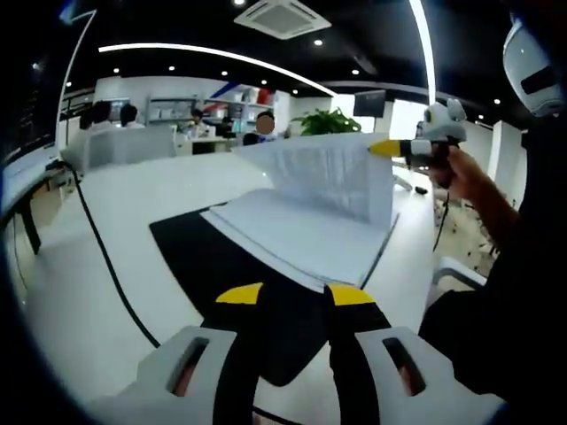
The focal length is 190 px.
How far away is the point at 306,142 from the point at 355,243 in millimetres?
199

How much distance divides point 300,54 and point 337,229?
15.558 feet

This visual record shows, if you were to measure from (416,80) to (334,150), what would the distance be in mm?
5221

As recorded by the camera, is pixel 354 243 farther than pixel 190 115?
No

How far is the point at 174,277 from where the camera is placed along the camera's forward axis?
17.5 centimetres

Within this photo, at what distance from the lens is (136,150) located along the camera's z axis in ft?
2.62

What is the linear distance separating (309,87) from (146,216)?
268.14 inches

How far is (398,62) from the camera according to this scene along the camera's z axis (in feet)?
8.85

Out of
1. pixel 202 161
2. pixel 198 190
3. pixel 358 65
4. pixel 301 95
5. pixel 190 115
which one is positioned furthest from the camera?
pixel 301 95

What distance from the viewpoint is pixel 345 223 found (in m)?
0.36

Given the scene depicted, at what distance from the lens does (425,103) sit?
3.63m

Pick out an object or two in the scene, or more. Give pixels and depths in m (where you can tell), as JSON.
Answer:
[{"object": "white table", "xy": [133, 204], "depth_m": 0.318}, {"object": "black cable", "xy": [109, 266]}, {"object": "black mat", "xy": [221, 266], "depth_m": 0.210}, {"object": "bound document", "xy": [301, 239], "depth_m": 0.289}]

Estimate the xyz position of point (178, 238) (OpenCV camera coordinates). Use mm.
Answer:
(-172, 47, 244)

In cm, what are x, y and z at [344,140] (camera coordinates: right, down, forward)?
(8.5, -11.0, 28.8)

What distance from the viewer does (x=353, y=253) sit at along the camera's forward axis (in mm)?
263

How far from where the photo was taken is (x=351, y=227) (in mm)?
346

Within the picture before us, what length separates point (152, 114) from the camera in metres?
3.19

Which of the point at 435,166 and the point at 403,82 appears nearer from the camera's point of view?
the point at 435,166
